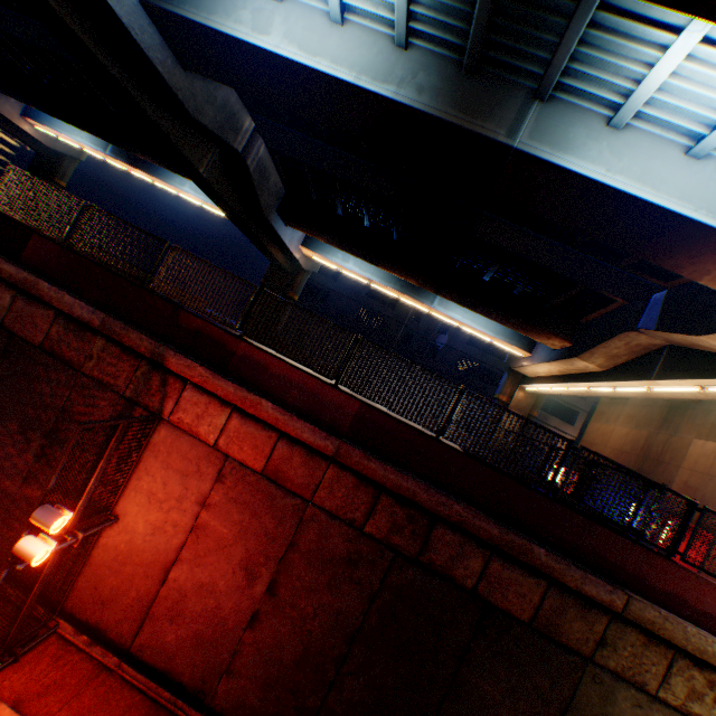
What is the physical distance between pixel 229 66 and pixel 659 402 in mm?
25391

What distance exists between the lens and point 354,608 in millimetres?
7238

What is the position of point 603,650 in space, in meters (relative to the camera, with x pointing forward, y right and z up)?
(6.71, 4.60, -5.48)

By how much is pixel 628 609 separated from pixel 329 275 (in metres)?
39.7

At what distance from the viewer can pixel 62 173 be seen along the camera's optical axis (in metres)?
34.2

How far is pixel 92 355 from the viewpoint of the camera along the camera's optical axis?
26.9ft

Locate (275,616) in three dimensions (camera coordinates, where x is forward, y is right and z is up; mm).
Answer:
(7363, -1691, -5327)

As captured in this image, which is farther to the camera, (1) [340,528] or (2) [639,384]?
(2) [639,384]

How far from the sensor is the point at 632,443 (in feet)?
67.7

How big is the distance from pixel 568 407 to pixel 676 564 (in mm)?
35318

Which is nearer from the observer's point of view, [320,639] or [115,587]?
[320,639]

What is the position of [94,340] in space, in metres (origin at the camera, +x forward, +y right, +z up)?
(8.22, -6.05, 0.40)

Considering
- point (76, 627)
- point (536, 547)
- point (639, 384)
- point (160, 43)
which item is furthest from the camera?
point (639, 384)

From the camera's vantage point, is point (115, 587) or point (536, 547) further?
point (115, 587)

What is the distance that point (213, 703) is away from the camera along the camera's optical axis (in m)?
7.34

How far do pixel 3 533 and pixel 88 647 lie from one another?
3205 mm

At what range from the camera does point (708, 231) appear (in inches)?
308

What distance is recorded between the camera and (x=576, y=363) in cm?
1802

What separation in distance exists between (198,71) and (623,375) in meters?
19.6

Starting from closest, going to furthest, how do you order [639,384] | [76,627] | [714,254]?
[76,627], [714,254], [639,384]

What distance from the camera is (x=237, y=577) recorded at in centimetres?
750

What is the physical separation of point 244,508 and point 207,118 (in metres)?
13.6

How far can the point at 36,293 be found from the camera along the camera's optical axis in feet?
27.1
